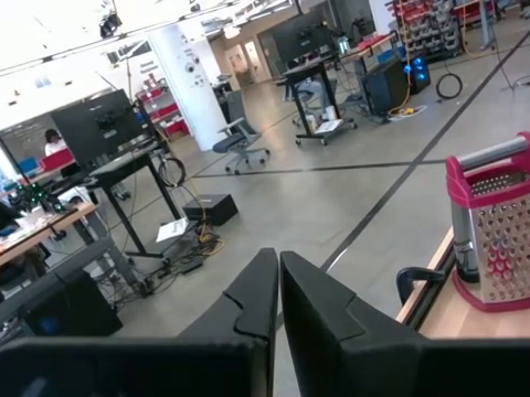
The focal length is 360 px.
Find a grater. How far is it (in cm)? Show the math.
Position in the image: (512, 276)
Endpoints: (479, 151), (523, 308)
Size in pixels = √((523 − 479)² + (308 − 151)²) = 163 px
Actual size ≈ 24.5 cm
Depth = focal length × actual size ÷ size in pixels = 360 × 24.5 ÷ 163 = 54.1 cm
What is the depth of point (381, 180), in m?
2.98
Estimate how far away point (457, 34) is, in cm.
484.2
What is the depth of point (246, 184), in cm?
424.7
